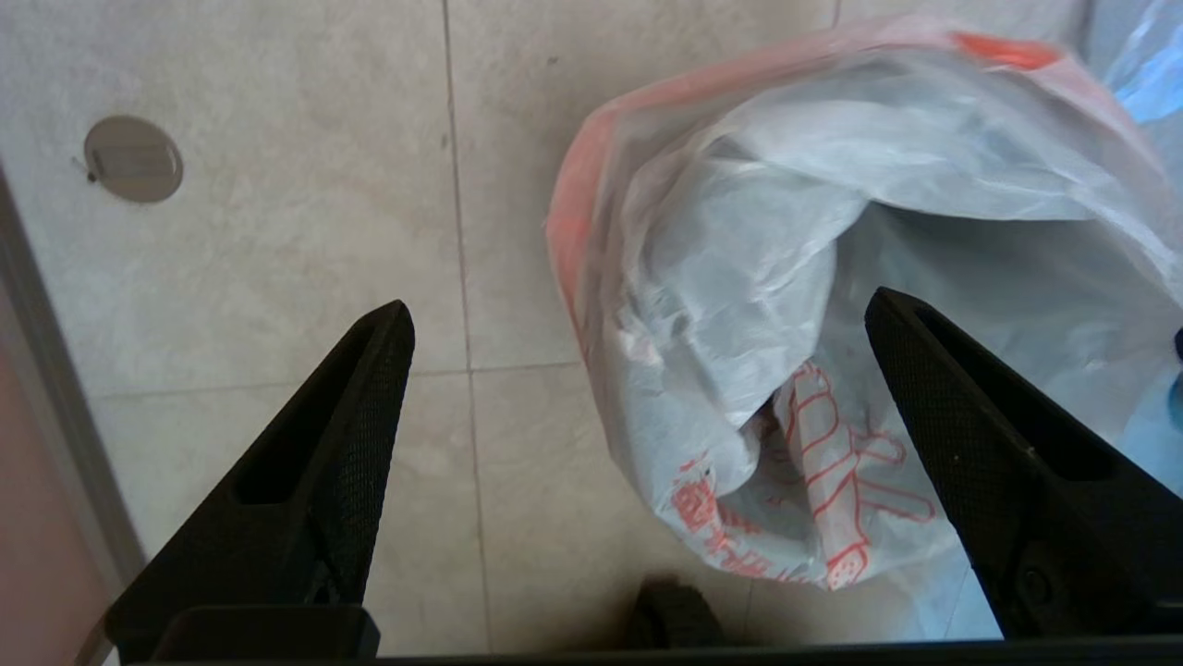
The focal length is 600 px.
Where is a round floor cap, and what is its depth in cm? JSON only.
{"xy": [132, 158], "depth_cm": 43.0}
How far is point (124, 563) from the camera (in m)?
0.522
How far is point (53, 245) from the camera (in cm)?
43.9
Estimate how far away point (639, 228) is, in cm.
21.7
